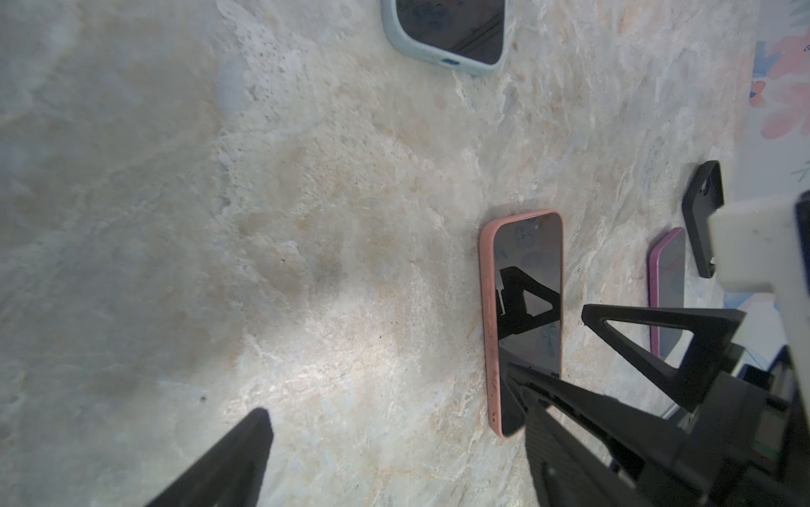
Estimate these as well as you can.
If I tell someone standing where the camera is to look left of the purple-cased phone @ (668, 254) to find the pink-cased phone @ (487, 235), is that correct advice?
yes

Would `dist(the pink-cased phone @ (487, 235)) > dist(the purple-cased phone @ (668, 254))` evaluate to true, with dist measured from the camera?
no

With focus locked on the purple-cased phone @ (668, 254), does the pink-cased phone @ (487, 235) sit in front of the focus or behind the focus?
in front of the focus

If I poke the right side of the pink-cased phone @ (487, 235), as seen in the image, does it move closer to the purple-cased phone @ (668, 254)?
no

